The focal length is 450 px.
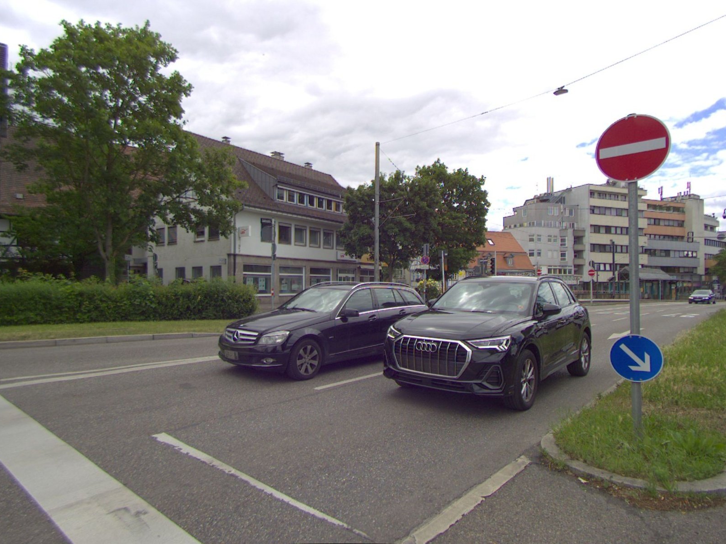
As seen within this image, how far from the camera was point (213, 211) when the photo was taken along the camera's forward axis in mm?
24973

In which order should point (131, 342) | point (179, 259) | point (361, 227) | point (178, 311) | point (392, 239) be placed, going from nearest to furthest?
point (131, 342), point (178, 311), point (361, 227), point (179, 259), point (392, 239)

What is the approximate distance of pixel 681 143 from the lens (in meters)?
3.97

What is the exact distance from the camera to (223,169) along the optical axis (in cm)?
2259

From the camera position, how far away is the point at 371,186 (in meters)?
31.6

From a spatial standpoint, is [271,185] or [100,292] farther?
[271,185]

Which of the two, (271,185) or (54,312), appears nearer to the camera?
(54,312)

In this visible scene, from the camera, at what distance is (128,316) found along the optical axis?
15.3 meters

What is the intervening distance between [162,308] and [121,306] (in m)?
1.38

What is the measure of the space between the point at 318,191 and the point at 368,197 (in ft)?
20.2

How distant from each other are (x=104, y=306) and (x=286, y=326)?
37.3ft

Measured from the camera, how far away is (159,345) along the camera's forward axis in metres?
9.11

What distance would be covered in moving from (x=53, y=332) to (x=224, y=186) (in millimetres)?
16503

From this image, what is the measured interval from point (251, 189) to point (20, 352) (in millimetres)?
23972

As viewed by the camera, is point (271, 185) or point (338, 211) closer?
point (271, 185)

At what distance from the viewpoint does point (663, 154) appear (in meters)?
4.21

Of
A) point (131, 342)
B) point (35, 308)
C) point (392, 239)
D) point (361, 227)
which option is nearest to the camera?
point (131, 342)

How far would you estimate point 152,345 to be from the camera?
9066 millimetres

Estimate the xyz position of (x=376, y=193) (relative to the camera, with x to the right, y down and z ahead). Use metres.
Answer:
(0.93, -5.17, 30.78)

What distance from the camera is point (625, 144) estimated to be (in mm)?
4255

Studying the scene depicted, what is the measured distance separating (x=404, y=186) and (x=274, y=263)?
11186 mm

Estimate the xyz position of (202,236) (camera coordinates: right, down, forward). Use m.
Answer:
(-11.16, -2.36, 30.54)

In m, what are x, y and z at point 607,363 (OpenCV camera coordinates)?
(2.31, 0.83, 4.32)
